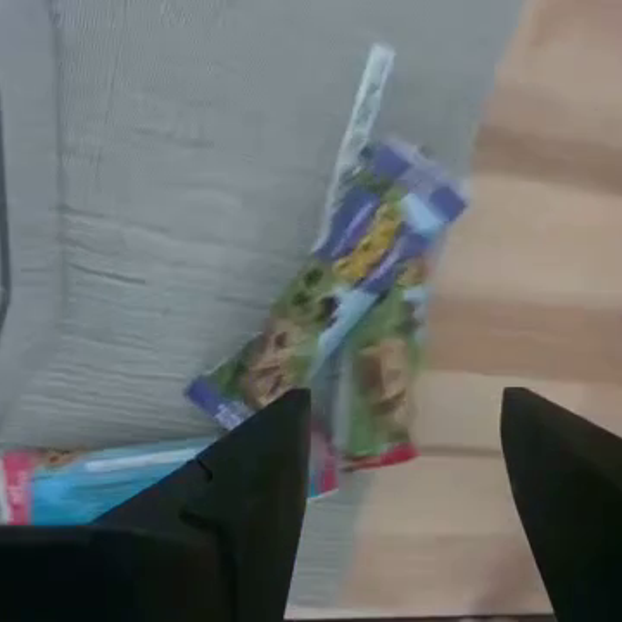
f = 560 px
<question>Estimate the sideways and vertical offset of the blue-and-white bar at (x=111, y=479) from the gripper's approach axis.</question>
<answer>Left by 4.6 in / down by 3.9 in.</answer>
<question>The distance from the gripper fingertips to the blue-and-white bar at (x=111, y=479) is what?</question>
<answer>~7.4 in.</answer>
